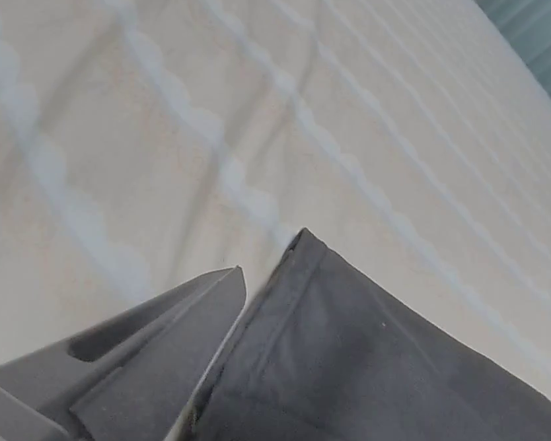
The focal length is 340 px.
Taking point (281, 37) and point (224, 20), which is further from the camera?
point (281, 37)

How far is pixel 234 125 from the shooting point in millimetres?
203

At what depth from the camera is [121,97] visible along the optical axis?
173 millimetres

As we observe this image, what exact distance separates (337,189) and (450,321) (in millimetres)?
125

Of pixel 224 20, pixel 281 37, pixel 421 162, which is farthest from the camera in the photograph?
pixel 421 162

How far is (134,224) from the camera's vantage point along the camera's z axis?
161mm

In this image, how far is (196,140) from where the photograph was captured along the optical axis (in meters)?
0.188

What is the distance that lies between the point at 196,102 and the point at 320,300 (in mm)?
125

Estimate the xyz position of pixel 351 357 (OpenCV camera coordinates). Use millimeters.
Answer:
(33, 68, 170)

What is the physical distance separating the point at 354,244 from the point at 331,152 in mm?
66

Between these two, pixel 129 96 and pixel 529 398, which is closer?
pixel 129 96

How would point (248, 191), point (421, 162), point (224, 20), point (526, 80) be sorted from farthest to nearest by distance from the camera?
point (526, 80), point (421, 162), point (224, 20), point (248, 191)

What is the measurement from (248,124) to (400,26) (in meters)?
0.328

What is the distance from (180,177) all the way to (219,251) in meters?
0.041

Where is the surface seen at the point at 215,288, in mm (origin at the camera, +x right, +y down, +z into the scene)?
(-17, 18, 100)

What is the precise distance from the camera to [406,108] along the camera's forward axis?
1.025 ft

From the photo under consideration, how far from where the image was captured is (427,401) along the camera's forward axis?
17.4 centimetres

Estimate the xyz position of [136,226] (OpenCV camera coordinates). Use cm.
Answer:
(-6.2, 0.5, 16.1)

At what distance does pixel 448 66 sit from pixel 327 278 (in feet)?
1.377

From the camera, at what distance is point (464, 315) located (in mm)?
238

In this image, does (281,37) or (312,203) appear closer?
(312,203)

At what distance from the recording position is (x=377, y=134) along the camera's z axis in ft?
0.889

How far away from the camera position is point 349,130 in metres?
0.255
